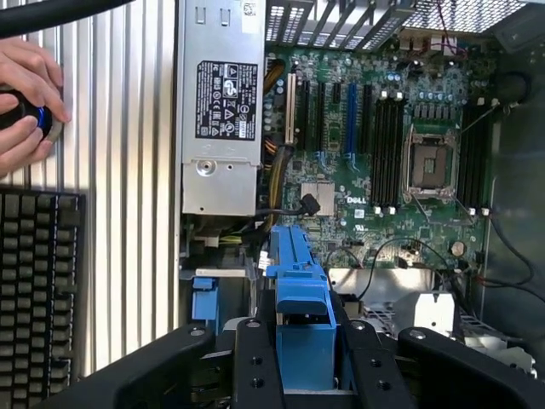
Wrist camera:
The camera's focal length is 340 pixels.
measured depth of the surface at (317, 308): 11.4 centimeters
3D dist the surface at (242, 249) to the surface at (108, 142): 23.1 centimeters
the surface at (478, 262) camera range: 47.7 centimeters
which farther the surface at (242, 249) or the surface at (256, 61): the surface at (242, 249)
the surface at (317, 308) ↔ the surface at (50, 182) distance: 44.8 centimeters
